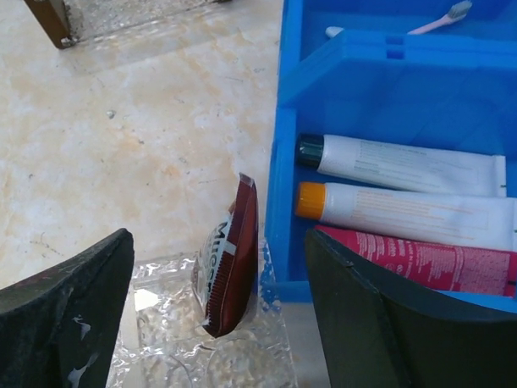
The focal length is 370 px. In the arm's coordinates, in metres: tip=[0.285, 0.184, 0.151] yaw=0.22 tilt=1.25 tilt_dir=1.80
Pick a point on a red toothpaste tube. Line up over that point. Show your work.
Red toothpaste tube: at (455, 268)
Going straight down, the gripper lands at: (220, 237)
Gap right in the picture ≈ 0.160 m
Gap up in the picture ≈ 0.005 m, ignoring height (the point only appears below the landing spot because of the viewpoint)
Picture right, in the arm's axes = (cos(yaw), sin(yaw)) = (cos(0.22), sin(0.22)) = (0.976, 0.218)
Picture up, in the arm's axes = (-sin(yaw), cos(yaw)) = (-0.218, 0.976)
Move = gap right * picture right + gap up * picture up = 0.160 * (0.976, 0.218) + 0.005 * (-0.218, 0.976) = (0.155, 0.040) m
Goal = tip + move = (0.285, 0.184) + (0.155, 0.040) = (0.440, 0.224) m
Distance to move = sqrt(0.155^2 + 0.040^2) = 0.160 m
Already lined up (within 0.02 m)? 0.160 >= 0.02, so no
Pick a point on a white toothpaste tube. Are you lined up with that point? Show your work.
White toothpaste tube: at (387, 165)
Going straight down, the gripper lands at: (220, 237)
Gap right in the picture ≈ 0.123 m
Gap up in the picture ≈ 0.083 m
Picture right, in the arm's axes = (cos(yaw), sin(yaw)) = (cos(0.22), sin(0.22)) = (0.976, 0.218)
Picture up, in the arm's axes = (-sin(yaw), cos(yaw)) = (-0.218, 0.976)
Move = gap right * picture right + gap up * picture up = 0.123 * (0.976, 0.218) + 0.083 * (-0.218, 0.976) = (0.102, 0.108) m
Goal = tip + move = (0.285, 0.184) + (0.102, 0.108) = (0.387, 0.292) m
Distance to move = sqrt(0.102^2 + 0.108^2) = 0.149 m
Lined up (within 0.02 m)? 0.149 >= 0.02, so no
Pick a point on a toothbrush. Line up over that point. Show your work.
Toothbrush: at (455, 15)
Going straight down, the gripper lands at: (220, 237)
Gap right in the picture ≈ 0.213 m
Gap up in the picture ≈ 0.238 m
Picture right, in the arm's axes = (cos(yaw), sin(yaw)) = (cos(0.22), sin(0.22)) = (0.976, 0.218)
Picture up, in the arm's axes = (-sin(yaw), cos(yaw)) = (-0.218, 0.976)
Move = gap right * picture right + gap up * picture up = 0.213 * (0.976, 0.218) + 0.238 * (-0.218, 0.976) = (0.156, 0.279) m
Goal = tip + move = (0.285, 0.184) + (0.156, 0.279) = (0.441, 0.463) m
Distance to move = sqrt(0.156^2 + 0.279^2) = 0.320 m
Already lined up (within 0.02 m)? 0.320 >= 0.02, so no
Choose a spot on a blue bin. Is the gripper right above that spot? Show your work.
Blue bin: at (475, 87)
Going straight down, the gripper lands at: (220, 237)
Gap right in the picture ≈ 0.158 m
Gap up in the picture ≈ 0.106 m
Picture right, in the arm's axes = (cos(yaw), sin(yaw)) = (cos(0.22), sin(0.22)) = (0.976, 0.218)
Picture up, in the arm's axes = (-sin(yaw), cos(yaw)) = (-0.218, 0.976)
Move = gap right * picture right + gap up * picture up = 0.158 * (0.976, 0.218) + 0.106 * (-0.218, 0.976) = (0.131, 0.138) m
Goal = tip + move = (0.285, 0.184) + (0.131, 0.138) = (0.416, 0.322) m
Distance to move = sqrt(0.131^2 + 0.138^2) = 0.190 m
Lined up (within 0.02 m)? 0.190 >= 0.02, so no
